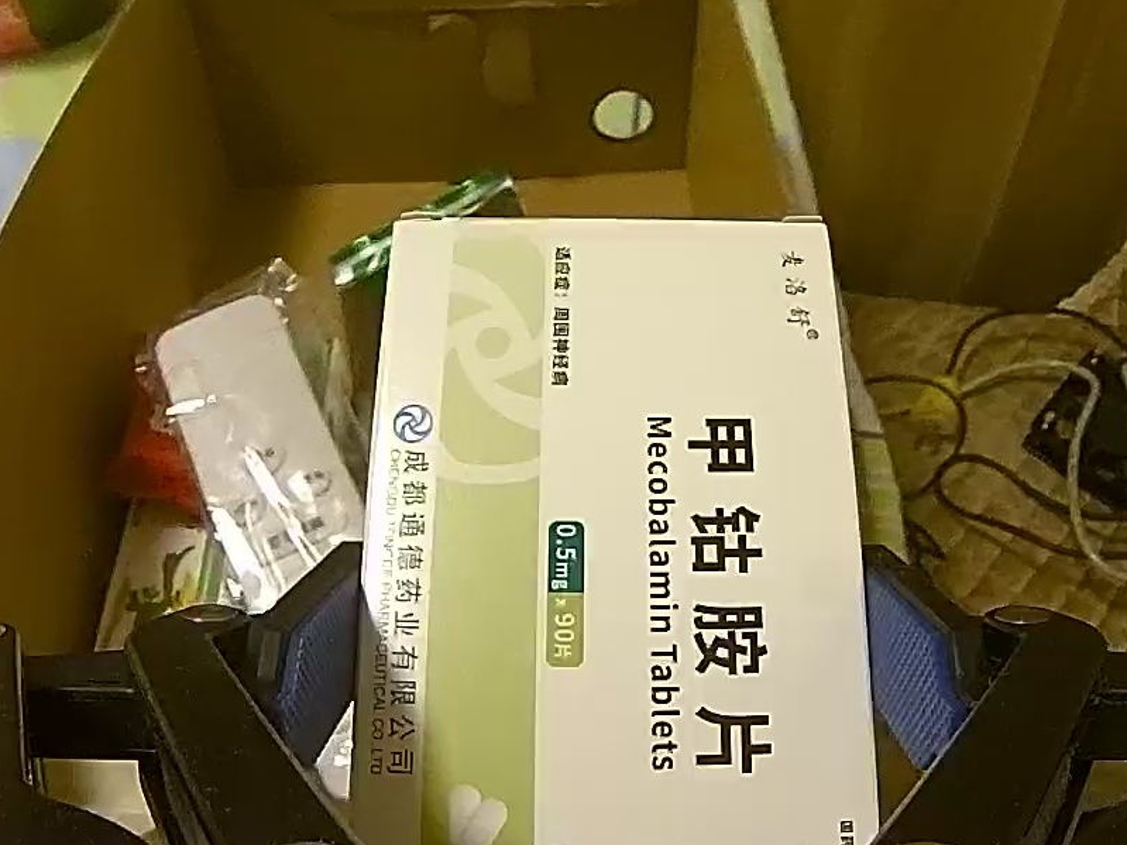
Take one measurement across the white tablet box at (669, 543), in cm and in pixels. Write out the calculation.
Real size ~ 6.3 cm
Edge pixels: (367, 531), (862, 552)
Apparent size = sqrt((862 - 367)**2 + (552 - 531)**2) = 495 px
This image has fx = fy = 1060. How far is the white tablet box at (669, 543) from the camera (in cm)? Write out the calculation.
Distance from the camera = focal length * real size / apparent size = 1060 * 6.3 / 495 = 13.5 cm
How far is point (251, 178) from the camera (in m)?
0.455
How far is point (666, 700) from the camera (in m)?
0.121
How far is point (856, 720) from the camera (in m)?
0.120
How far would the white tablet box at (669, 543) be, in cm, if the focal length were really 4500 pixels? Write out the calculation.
Distance from the camera = focal length * real size / apparent size = 4500 * 6.3 / 495 = 57.3 cm
